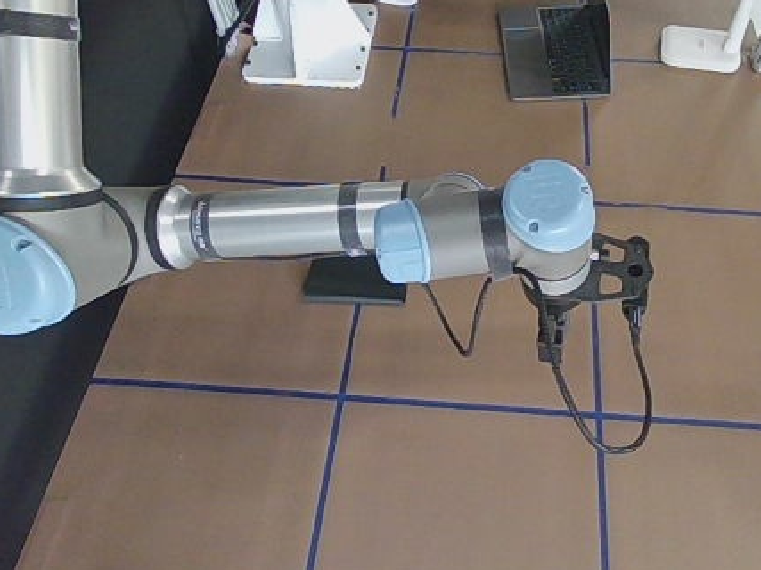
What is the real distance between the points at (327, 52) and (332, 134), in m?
0.21
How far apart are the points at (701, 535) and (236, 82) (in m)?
1.21
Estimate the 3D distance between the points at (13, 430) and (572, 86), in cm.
117.4
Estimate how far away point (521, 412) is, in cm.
101.3
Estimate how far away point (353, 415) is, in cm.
100.7
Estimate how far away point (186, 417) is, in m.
1.00
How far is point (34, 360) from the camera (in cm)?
104.3
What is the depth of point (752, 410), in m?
1.01
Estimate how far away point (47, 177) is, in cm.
58.1
